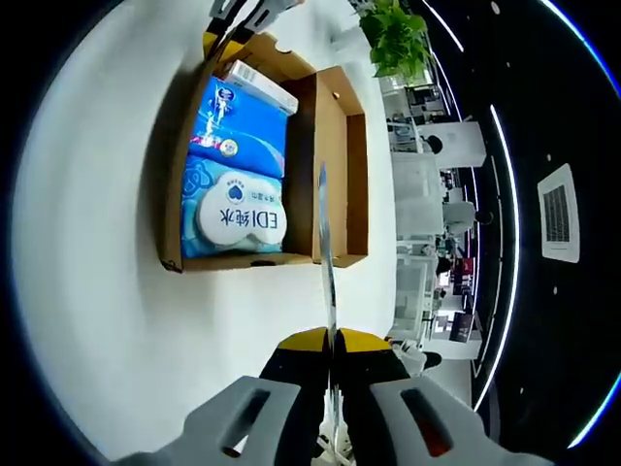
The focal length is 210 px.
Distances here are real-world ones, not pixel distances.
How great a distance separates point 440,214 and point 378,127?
0.539 m

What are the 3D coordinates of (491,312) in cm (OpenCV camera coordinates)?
(395.4, 177.0, 341.3)

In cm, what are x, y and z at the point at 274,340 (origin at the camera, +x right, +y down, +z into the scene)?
(-8.0, 16.7, 29.7)

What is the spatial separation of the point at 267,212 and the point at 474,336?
5.617 meters

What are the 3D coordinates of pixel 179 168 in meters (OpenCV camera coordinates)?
(-0.118, -0.056, 0.131)

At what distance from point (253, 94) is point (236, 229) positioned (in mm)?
169

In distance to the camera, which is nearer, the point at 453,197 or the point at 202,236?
the point at 202,236

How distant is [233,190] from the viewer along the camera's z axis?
0.179 m

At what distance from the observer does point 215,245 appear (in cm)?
16.7

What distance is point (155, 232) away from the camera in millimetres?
162

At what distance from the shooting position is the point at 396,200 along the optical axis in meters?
1.029

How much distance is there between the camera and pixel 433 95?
4230 mm

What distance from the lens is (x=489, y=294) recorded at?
3.579 meters

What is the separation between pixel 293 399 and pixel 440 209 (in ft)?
3.657

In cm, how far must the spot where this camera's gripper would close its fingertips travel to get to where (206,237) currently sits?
12.7

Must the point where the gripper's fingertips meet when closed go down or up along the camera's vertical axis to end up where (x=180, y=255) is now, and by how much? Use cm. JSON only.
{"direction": "up", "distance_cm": 4.2}

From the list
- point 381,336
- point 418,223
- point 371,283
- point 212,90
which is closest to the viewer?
point 212,90

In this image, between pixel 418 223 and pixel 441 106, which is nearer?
pixel 418 223

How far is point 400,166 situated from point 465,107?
211.49 inches

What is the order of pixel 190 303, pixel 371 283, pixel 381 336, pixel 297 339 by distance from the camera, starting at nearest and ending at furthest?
pixel 297 339 → pixel 190 303 → pixel 371 283 → pixel 381 336

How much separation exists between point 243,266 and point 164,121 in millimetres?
197

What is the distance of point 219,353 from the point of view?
0.213 m

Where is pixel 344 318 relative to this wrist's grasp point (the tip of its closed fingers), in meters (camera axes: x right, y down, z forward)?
(0.043, 0.154, 0.369)

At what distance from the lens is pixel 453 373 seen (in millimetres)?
3392

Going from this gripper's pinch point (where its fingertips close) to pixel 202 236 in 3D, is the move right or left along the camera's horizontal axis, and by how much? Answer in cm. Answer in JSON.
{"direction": "left", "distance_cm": 11.7}

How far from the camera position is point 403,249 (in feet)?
7.493

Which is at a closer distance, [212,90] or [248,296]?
[212,90]
